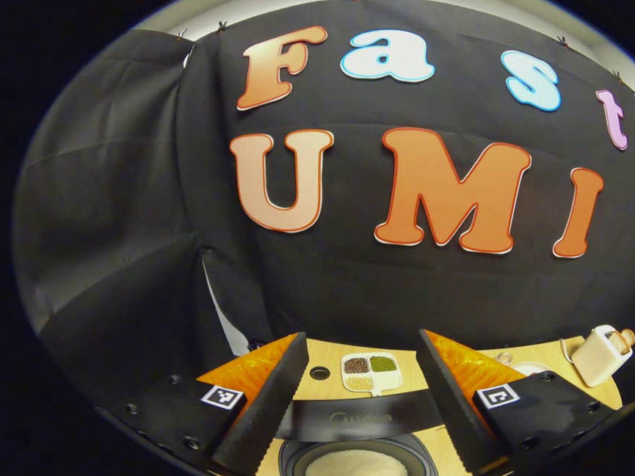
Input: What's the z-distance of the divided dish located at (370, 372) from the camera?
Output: That's 49.2 centimeters.
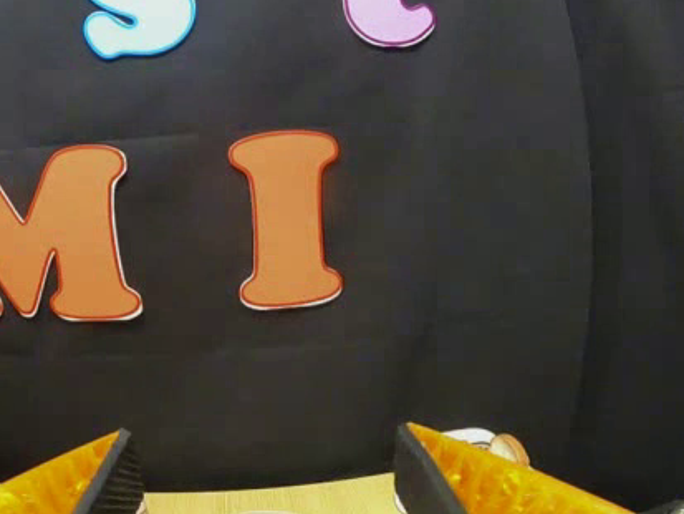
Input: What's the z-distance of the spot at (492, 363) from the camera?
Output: That's 93.3 centimeters.
